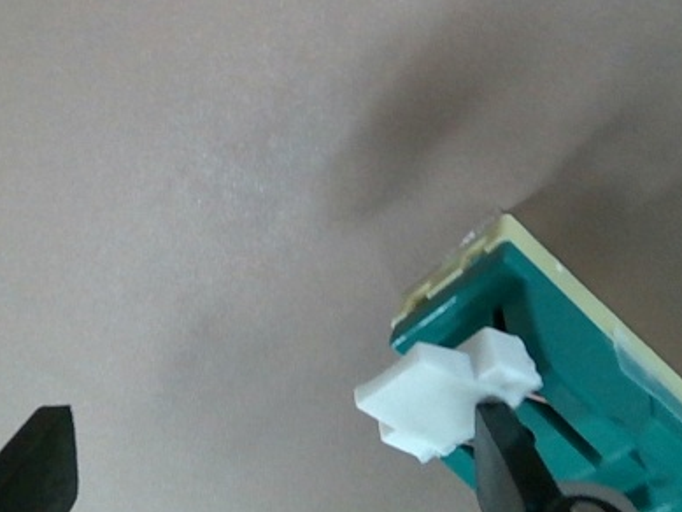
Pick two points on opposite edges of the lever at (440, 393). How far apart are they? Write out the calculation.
Real size ≈ 4.1 cm
Opposite edges: (380, 438), (517, 338)
Apparent size = √((517 - 380)² + (438 - 338)²) = 170 px
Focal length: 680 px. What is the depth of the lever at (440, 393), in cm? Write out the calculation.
Distance = focal length × real size / apparent size = 680 × 4.1 / 170 = 16.4 cm
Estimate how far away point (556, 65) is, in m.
0.168
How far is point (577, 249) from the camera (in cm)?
18.3
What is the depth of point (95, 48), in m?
0.206
